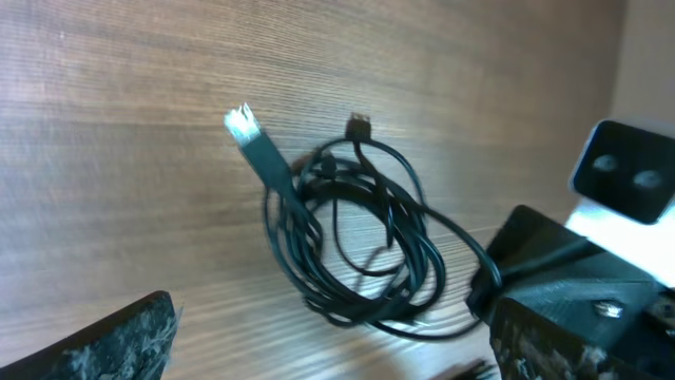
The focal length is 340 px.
Query: How wide should I open the fingers to get around the small connector at (243, 126)? A rough figure will do.
Result: 1 in
Query: For this image, determine the depth of the small connector at (243, 126).
a) 23 in b) 11 in
Result: b
